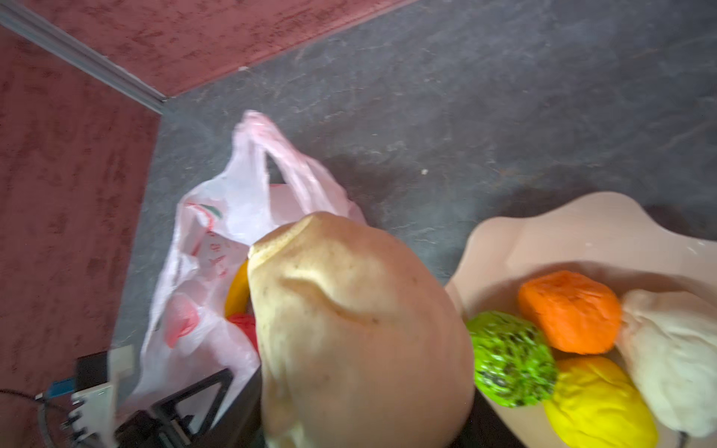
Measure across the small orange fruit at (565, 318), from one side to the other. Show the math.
True span ≈ 6.5 cm
Opposite edges: (555, 347), (582, 275)
Span in the image = sqrt((582 - 555)^2 + (347 - 275)^2) = 77 px
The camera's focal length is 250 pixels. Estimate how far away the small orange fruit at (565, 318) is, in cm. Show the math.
Depth = focal length * true span / span in the image = 250 * 6.5 / 77 = 21.1 cm
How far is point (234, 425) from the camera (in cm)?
6.8
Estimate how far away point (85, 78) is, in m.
0.57
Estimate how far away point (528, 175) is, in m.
0.29
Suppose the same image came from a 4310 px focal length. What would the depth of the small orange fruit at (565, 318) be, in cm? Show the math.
Depth = focal length * true span / span in the image = 4310 * 6.5 / 77 = 363.8 cm
